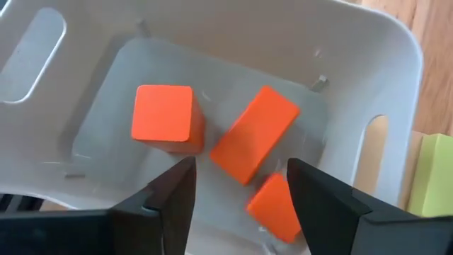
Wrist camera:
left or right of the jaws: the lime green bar right
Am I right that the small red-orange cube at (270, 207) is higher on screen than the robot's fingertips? no
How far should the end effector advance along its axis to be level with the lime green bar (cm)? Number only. 3
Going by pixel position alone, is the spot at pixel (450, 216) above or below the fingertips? below
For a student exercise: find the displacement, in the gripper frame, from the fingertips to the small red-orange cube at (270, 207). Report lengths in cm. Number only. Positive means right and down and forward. +1, +3, +1
